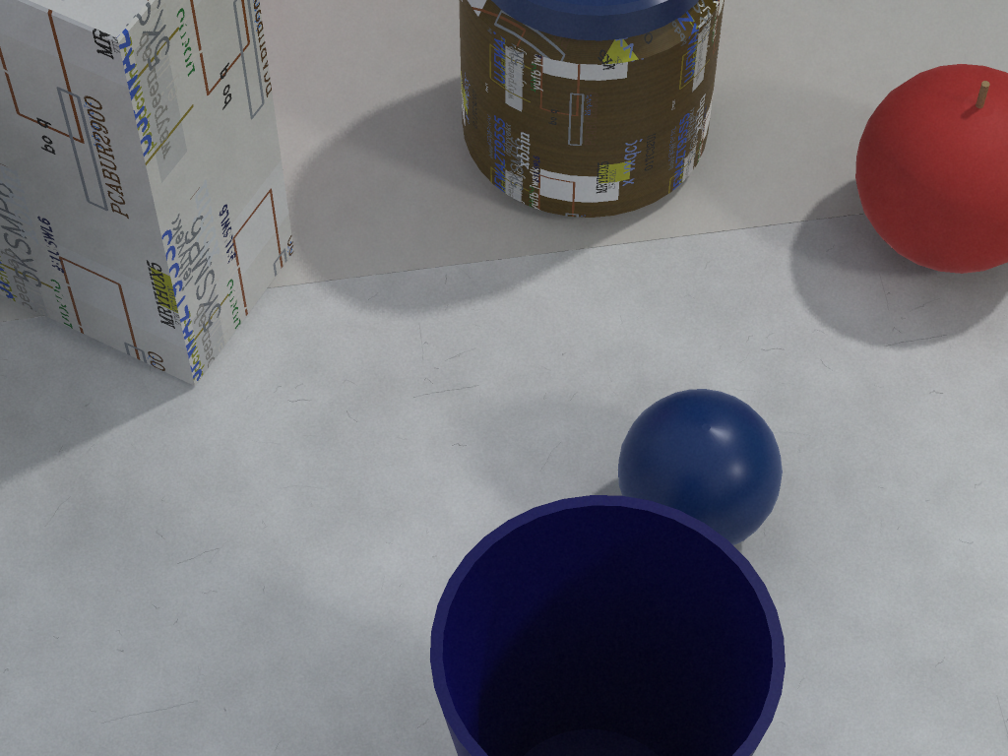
Work out how far pixel column 247, row 226 is from the camera's viewpoint. I need it in cm. 66.9 cm
What's the depth to pixel column 26, row 189, in cm? 63.5 cm
Could you check which is nearer to the camera, pixel column 335, row 218 or the ball at column 704, row 461? The ball at column 704, row 461
How far does pixel column 853, row 622 lie from the point of view of this shot, in cm? 63.7 cm
How distant is pixel column 853, row 622 from the ball at column 704, row 461, in cm? 7.2 cm
how far is pixel column 698, row 111 from pixel column 247, row 226 in real life
I need it in cm. 15.2 cm
